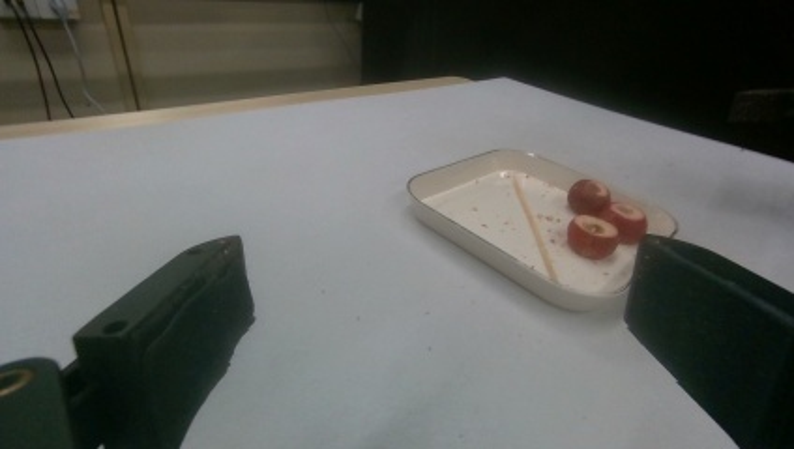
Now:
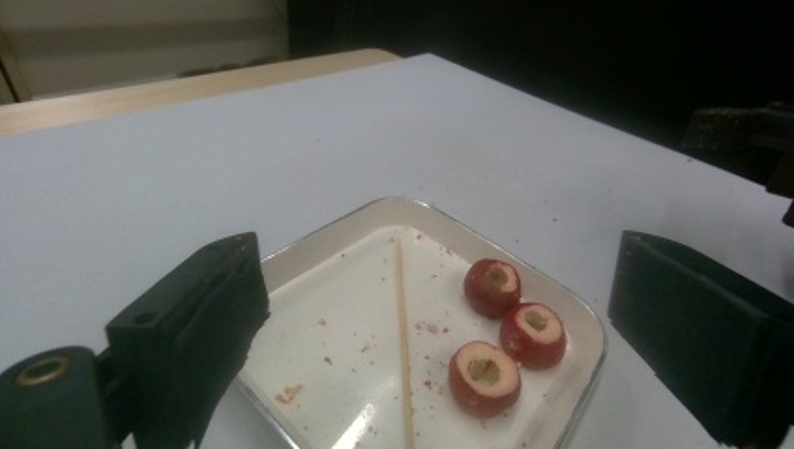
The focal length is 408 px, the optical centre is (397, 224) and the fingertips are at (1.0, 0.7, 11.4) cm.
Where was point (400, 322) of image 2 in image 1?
[526, 214]
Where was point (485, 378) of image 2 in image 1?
[595, 230]
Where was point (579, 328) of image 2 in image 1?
[655, 216]
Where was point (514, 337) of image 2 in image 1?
[609, 218]
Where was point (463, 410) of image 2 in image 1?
[579, 255]
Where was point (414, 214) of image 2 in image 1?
[523, 161]
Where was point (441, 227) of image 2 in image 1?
[544, 169]
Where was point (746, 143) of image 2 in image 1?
[781, 115]
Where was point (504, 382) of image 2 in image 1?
[608, 233]
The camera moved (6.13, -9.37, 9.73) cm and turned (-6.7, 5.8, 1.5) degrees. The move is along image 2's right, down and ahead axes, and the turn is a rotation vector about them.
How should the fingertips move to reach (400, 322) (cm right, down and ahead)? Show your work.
Same point in image 1: (526, 214)
Lens distortion: small
Corrected for the turn = (526, 214) rotated by (6.7, -5.8, -1.5) degrees = (482, 164)
Disparity in y = 164 - 322 = -158 px
Pixels from centre = 164 - 224 = -60 px
Depth = (focal length * move down - pixels from centre * move ahead) / disparity = (408 * (-9.37) - (-60) * 9.73) / (-158) = (-3822.96 - (-583.8)) / (-158) = -3239.16 / (-158) = 20.5 cm
Right of the camera = (x - centre x) * depth / focal length = (400 - 397) * 20.5 / 408 = 0.2 cm
Down from the camera = (y - centre y) * depth / focal length = (322 - 224) * 20.5 / 408 = 4.9 cm
From the fingertips = (right, down, depth) - fingertips = (0.2, 4.9, 20.5) - (1.0, 0.7, 11.4) = (-0.8, 4.2, 9.1) cm
Between the fingers? no
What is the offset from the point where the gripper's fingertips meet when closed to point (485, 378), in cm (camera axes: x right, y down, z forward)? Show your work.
Same point in image 1: (595, 230)
Lens distortion: small
Corrected for the turn = (595, 230) rotated by (6.7, -5.8, -1.5) degrees = (547, 178)
Disparity in y = 178 - 378 = -200 px
Pixels from centre = 178 - 224 = -46 px
Depth = (focal length * move down - pixels from centre * move ahead) / disparity = (408 * (-9.37) - (-46) * 9.73) / (-200) = (-3822.96 - (-447.58)) / (-200) = -3375.38 / (-200) = 16.9 cm
Right of the camera = (x - centre x) * depth / focal length = (485 - 397) * 16.9 / 408 = 3.6 cm
Down from the camera = (y - centre y) * depth / focal length = (378 - 224) * 16.9 / 408 = 6.4 cm
From the fingertips = (right, down, depth) - fingertips = (3.6, 6.4, 16.9) - (1.0, 0.7, 11.4) = (2.6, 5.7, 5.5) cm
Between the fingers? no
